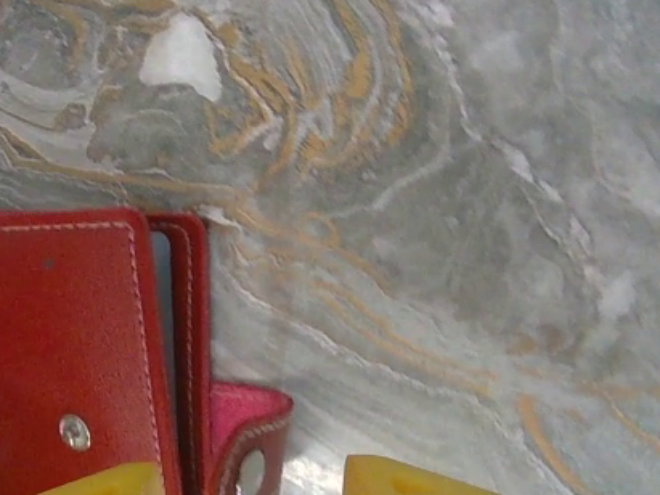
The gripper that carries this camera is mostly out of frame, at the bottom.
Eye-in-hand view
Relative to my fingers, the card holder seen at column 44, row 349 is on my left.
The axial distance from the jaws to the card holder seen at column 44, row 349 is 53 millimeters.
